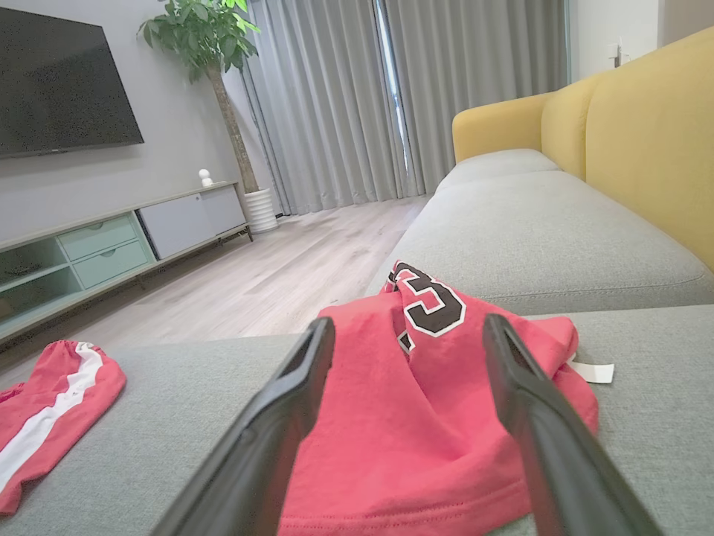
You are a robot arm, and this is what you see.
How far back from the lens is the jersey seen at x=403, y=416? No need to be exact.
Approximately 0.2 m
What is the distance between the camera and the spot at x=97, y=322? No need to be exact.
Approximately 2.0 m
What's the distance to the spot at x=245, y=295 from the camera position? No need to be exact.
Approximately 1.9 m
